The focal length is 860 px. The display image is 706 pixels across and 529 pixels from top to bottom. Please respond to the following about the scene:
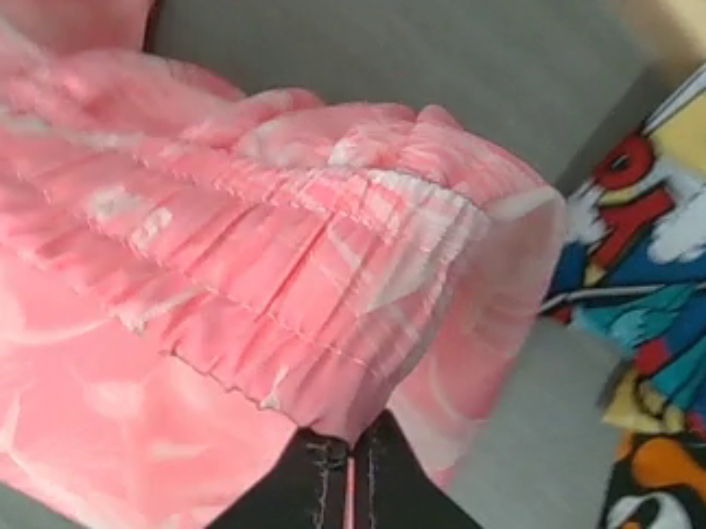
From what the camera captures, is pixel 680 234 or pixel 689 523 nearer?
pixel 680 234

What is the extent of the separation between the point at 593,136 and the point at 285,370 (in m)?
0.317

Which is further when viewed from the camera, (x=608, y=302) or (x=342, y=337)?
(x=608, y=302)

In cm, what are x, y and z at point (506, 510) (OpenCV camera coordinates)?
(7.4, 12.0, 40.8)

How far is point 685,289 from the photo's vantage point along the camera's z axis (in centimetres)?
34.8

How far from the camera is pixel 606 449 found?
40.5 centimetres

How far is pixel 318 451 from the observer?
11.4cm

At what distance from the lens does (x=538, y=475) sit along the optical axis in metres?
0.407

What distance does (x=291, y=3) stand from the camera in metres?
0.408

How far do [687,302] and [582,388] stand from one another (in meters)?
0.078

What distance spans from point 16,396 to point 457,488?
0.677ft

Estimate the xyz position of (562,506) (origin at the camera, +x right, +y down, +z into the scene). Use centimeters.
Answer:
(10.2, 11.7, 40.7)

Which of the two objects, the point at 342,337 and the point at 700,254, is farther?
the point at 700,254

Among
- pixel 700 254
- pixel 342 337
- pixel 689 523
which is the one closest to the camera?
pixel 342 337

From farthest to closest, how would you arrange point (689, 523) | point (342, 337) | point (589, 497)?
point (589, 497) > point (689, 523) > point (342, 337)

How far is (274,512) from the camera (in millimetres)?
92

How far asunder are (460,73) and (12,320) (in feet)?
0.752

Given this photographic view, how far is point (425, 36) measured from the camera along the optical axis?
40.5 cm

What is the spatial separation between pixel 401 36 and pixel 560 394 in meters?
0.185

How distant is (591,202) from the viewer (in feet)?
1.210

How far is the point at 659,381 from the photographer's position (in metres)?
0.340

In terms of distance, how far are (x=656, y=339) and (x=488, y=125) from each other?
0.128 meters

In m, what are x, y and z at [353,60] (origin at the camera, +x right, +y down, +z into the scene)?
(0.000, -0.095, 0.407)
